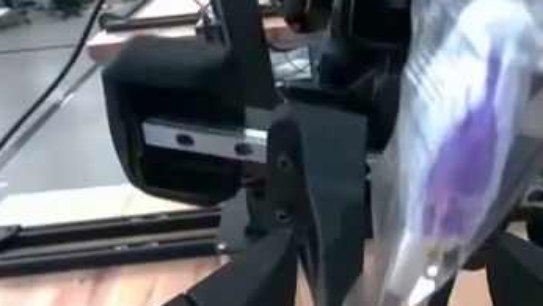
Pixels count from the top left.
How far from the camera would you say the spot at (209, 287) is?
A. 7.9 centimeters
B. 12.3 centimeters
A. 7.9 centimeters
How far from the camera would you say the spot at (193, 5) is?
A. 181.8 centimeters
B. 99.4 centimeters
A. 181.8 centimeters
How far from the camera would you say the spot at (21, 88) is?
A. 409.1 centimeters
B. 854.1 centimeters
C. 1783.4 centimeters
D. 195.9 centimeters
A. 409.1 centimeters
